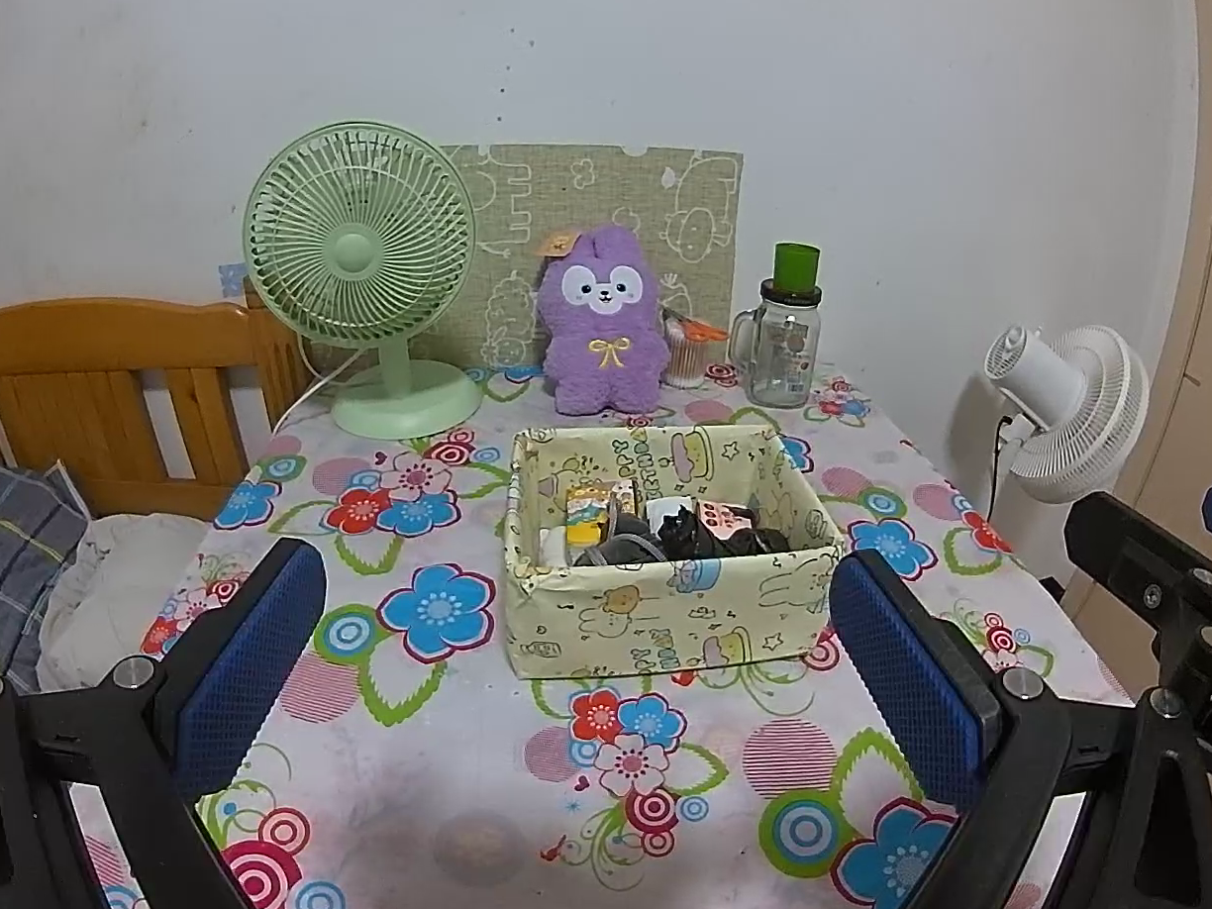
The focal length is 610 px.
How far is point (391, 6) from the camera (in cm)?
61.6
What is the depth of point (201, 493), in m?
0.81
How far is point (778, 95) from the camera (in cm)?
69.5
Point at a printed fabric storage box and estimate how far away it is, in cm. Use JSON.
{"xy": [672, 575], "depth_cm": 31.3}
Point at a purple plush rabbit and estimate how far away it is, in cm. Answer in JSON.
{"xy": [605, 323], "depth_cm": 67.4}
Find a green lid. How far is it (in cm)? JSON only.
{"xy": [795, 269], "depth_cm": 64.9}
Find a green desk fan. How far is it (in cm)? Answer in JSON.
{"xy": [370, 293], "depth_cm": 52.7}
